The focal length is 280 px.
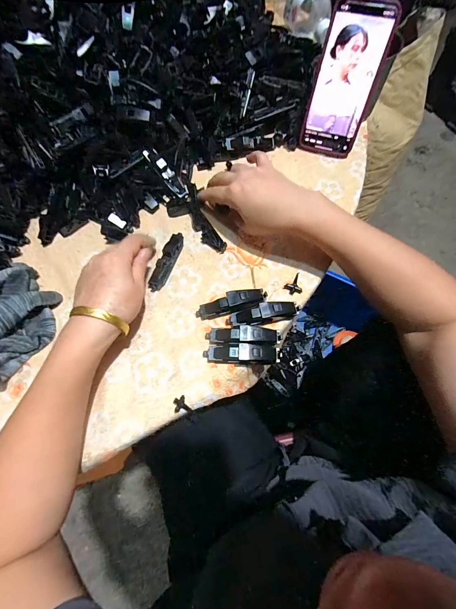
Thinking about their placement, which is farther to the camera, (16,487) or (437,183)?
(437,183)

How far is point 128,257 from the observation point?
0.294 meters

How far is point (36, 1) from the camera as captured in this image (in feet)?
1.073

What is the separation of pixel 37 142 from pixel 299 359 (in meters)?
0.924

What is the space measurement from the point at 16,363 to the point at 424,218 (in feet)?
4.716

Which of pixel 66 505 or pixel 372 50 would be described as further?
pixel 372 50

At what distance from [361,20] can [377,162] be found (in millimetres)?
602

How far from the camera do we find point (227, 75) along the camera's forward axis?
381mm

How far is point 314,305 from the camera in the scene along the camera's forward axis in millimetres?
1109

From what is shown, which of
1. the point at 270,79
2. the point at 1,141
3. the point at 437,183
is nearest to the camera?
the point at 1,141

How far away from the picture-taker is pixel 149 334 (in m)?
0.328

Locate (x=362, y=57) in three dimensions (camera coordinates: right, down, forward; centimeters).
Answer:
(16.4, -30.2, 34.1)

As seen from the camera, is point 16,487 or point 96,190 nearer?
point 16,487

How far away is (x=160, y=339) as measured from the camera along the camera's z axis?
0.325 m

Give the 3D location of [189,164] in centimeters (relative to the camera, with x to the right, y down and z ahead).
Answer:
(-5.6, -20.4, 41.1)

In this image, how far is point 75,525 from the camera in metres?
0.894

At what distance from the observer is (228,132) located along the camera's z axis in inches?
16.07

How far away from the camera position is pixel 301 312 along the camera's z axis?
110.2 cm

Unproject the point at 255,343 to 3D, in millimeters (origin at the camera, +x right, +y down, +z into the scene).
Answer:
(30, 41, 303)

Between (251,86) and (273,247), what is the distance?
0.233m

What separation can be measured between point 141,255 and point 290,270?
17.7cm

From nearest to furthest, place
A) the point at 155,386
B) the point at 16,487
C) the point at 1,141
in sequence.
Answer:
the point at 16,487 < the point at 155,386 < the point at 1,141

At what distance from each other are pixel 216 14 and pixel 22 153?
340mm
